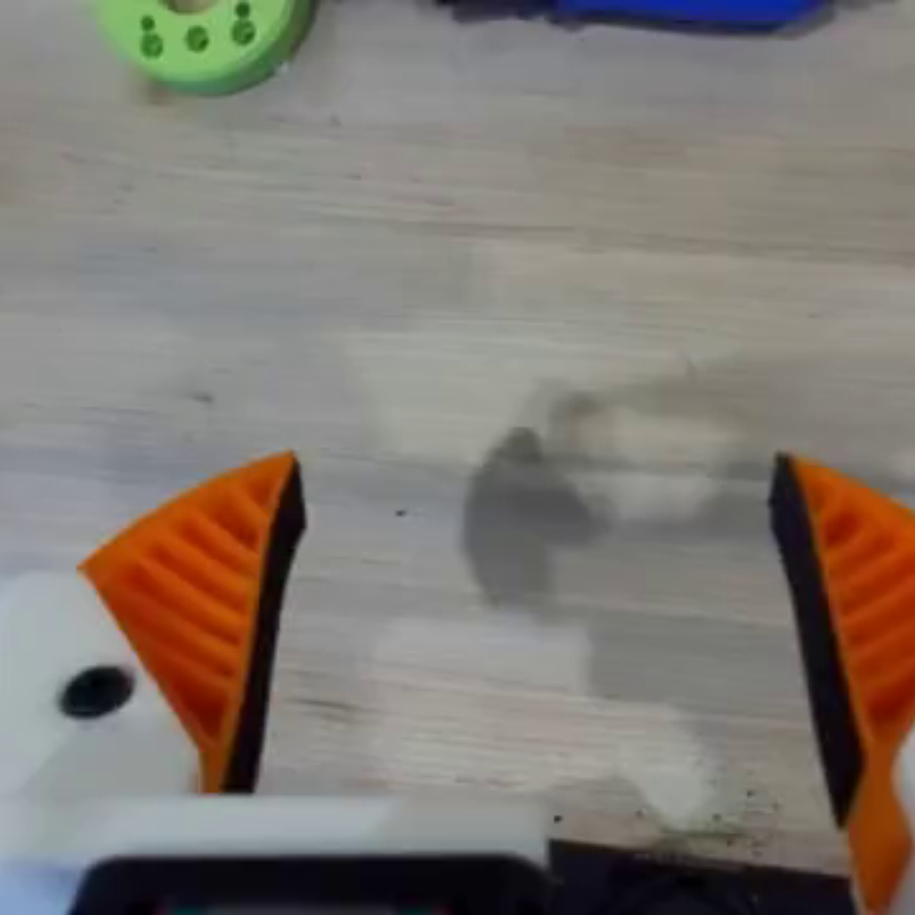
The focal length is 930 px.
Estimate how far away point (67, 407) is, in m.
0.400
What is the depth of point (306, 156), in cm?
38.5
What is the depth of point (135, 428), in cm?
39.7
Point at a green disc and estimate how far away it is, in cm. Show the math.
Position in the image: (214, 49)
Edges: (118, 47), (296, 47)
Size in pixels = 296 - 118 = 178 px
Physical size: about 7.0 cm
Depth = focal length * physical size / size in pixels = 930 * 7.0 / 178 = 36.6 cm
